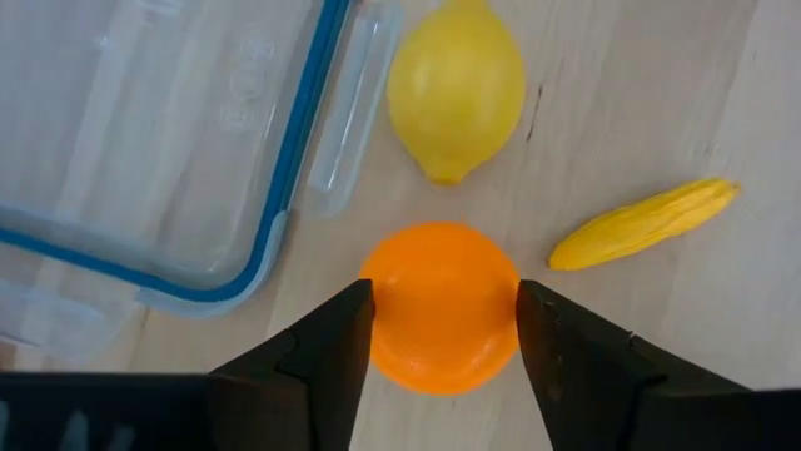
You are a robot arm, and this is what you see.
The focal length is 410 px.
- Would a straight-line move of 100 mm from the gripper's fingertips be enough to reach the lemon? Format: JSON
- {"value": true}
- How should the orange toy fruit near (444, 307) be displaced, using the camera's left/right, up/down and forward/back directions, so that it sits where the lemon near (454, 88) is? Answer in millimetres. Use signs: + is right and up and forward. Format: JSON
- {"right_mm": 3, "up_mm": 58, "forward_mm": 3}
